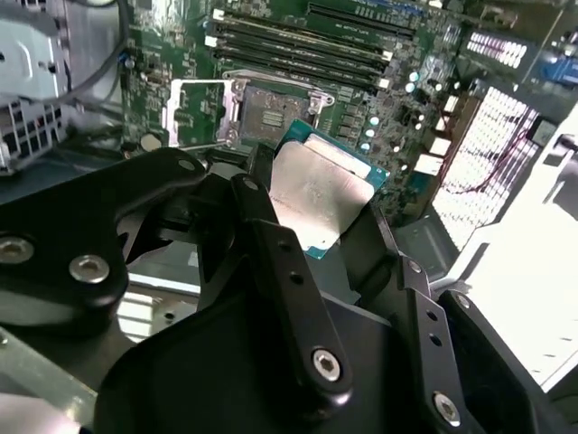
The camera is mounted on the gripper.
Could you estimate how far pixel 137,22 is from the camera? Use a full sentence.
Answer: From the viewpoint of this photo, pixel 137,22 is 11.8 inches away.
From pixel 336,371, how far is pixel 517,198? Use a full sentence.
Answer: distance from pixel 336,371 to pixel 517,198 is roughly 7.5 inches
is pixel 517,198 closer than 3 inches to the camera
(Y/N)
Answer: N
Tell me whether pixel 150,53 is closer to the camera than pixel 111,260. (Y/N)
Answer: N
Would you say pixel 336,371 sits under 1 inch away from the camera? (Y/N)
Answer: N
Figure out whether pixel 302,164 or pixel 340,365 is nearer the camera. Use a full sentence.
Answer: Checking pixel 340,365 against pixel 302,164, the one with less depth is pixel 340,365.
